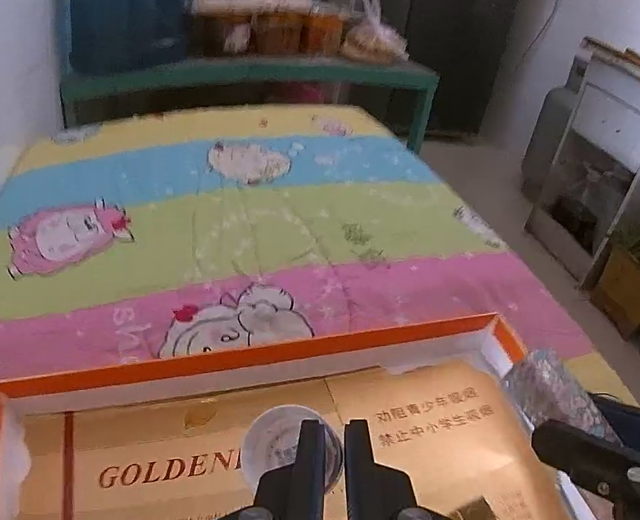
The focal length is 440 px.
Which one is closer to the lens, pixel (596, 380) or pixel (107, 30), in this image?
pixel (596, 380)
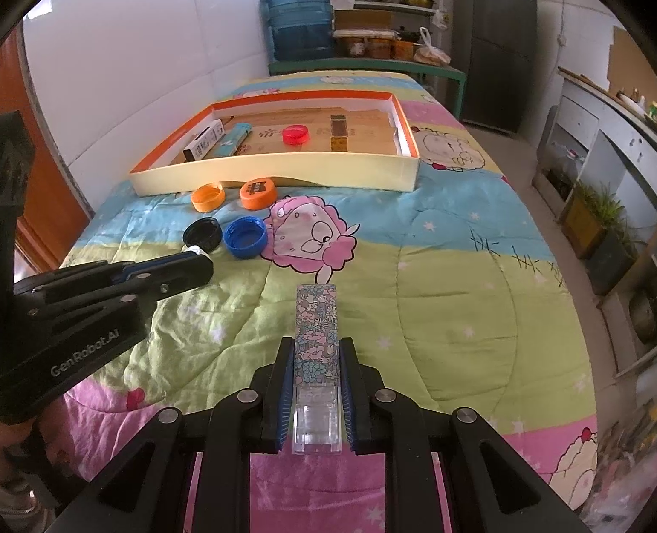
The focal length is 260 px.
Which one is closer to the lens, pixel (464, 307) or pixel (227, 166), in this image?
pixel (464, 307)
